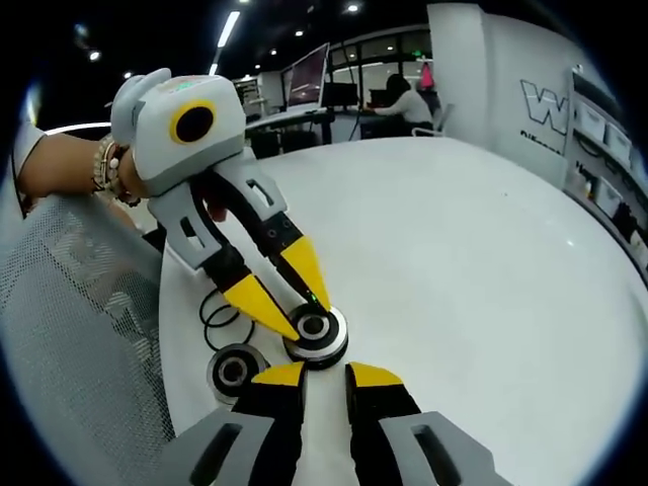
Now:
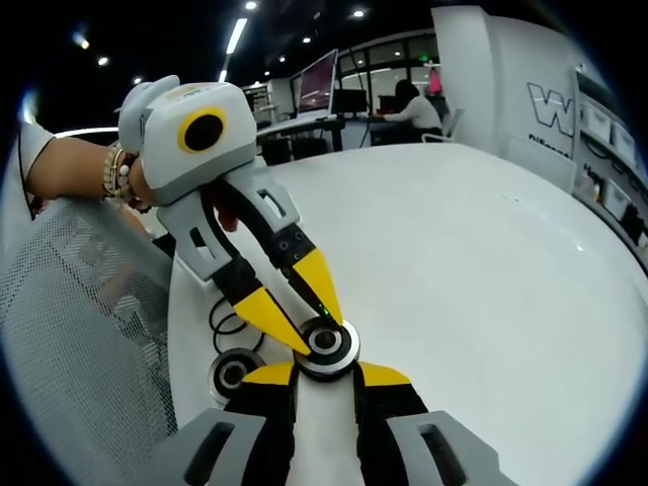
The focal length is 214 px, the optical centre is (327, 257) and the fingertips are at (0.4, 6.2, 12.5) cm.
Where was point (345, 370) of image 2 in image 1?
[333, 355]
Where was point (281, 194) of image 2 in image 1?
[269, 184]
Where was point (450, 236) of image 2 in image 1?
[439, 229]
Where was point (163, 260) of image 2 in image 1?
[153, 255]
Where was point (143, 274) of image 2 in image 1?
[133, 270]
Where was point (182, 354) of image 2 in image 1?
[174, 349]
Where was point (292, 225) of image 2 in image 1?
[279, 213]
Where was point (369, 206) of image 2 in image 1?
[357, 197]
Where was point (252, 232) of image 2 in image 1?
[241, 221]
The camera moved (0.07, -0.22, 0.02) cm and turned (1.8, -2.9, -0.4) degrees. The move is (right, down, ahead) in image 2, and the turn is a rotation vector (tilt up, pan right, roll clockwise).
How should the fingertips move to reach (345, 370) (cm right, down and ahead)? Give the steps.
In image 1: (333, 355)
Lens distortion: small
With the camera's turn undone = (333, 355) rotated by (-1.8, 2.9, 0.4) degrees = (343, 364)
Disparity in y = 364 - 370 = -6 px, too small to triangulate
Depth by eye: about 11.3 cm
Right of the camera: about 1.1 cm
Down from the camera: about 6.6 cm
From the fingertips = (right, down, depth) - fingertips = (1.1, 6.6, 11.3) - (0.4, 6.2, 12.5) = (0.7, 0.4, -1.2) cm
Between the fingers? yes
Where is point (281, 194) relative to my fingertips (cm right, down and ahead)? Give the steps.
In image 1: (269, 184)
Lens distortion: small
With the camera's turn undone = (269, 184) rotated by (-1.8, 2.9, 0.4) degrees = (281, 192)
Disparity in y = 192 - 194 = -2 px, too small to triangulate
Depth by eye: about 13.5 cm
Right of the camera: about -3.0 cm
Down from the camera: about -4.1 cm
From the fingertips = (right, down, depth) - fingertips = (-3.0, -4.1, 13.5) - (0.4, 6.2, 12.5) = (-3.4, -10.3, 1.0) cm
Between the fingers? no
